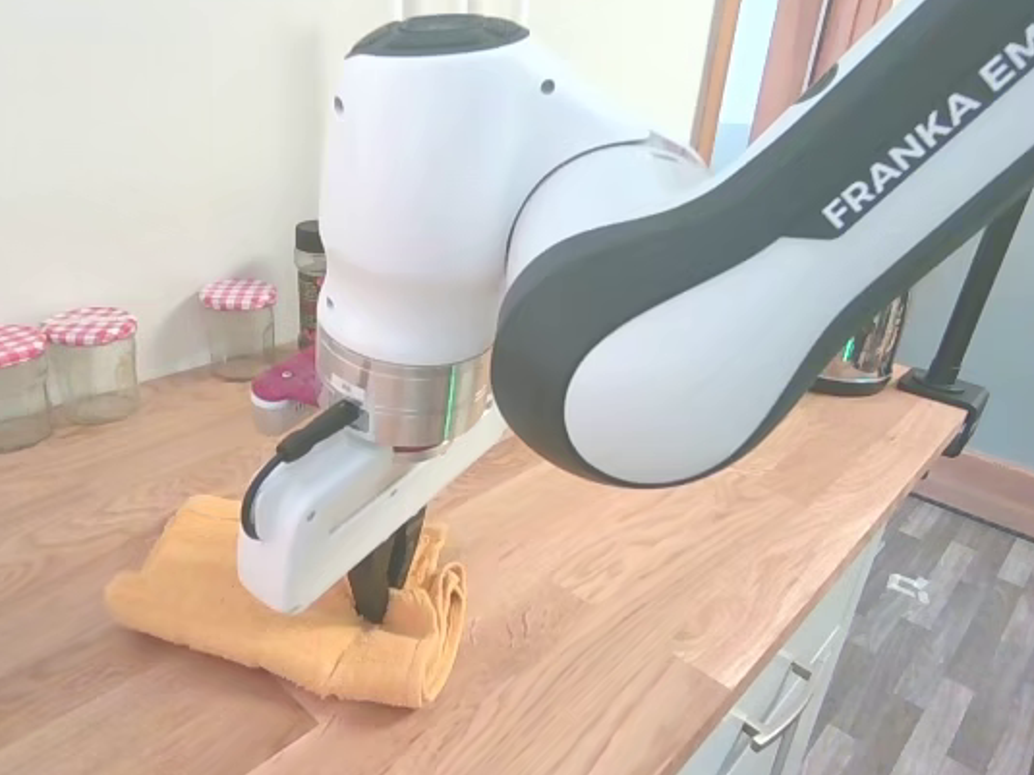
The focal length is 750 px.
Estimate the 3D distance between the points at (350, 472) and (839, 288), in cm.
21.2
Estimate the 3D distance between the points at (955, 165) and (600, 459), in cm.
12.7
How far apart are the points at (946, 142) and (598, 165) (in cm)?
11.7
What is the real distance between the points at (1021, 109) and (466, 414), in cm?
23.1
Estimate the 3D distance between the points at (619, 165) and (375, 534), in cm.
22.0
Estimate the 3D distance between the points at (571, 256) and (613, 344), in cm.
3.3
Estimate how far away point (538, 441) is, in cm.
25.9
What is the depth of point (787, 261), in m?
0.213
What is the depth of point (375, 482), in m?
0.375
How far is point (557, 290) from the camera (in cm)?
23.0
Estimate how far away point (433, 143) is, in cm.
27.5
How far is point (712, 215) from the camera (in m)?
0.214
